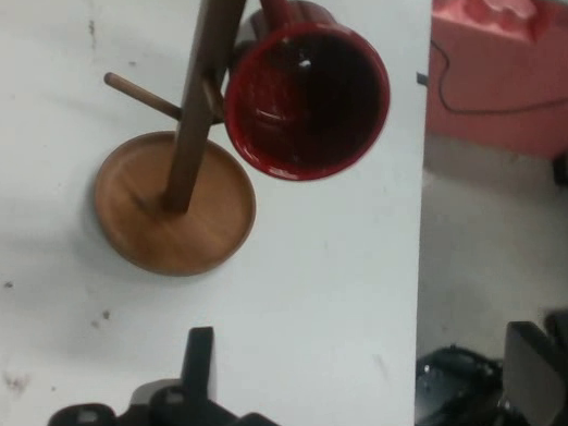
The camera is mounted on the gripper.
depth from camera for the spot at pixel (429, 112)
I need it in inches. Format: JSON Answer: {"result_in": 57.2}
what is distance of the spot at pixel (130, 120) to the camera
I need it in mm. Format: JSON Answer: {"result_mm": 649}
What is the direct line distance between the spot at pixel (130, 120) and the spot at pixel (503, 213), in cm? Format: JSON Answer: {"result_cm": 101.5}
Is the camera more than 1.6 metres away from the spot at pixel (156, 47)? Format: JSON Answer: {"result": false}
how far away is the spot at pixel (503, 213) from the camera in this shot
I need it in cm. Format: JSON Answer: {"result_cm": 144.4}
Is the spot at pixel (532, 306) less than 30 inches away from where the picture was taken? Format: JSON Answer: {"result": false}
